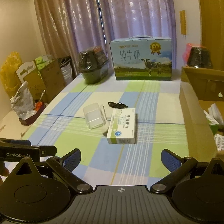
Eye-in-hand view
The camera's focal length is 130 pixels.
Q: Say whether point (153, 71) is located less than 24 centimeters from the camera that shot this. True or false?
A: False.
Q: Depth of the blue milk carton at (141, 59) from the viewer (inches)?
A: Roughly 20.9 inches.
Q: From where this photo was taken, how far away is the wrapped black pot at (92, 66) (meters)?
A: Roughly 0.582 meters.
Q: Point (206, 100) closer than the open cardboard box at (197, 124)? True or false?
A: False.
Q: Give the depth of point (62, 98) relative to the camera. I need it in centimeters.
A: Roughly 60.2 centimeters.
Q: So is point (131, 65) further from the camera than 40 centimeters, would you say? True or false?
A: True.
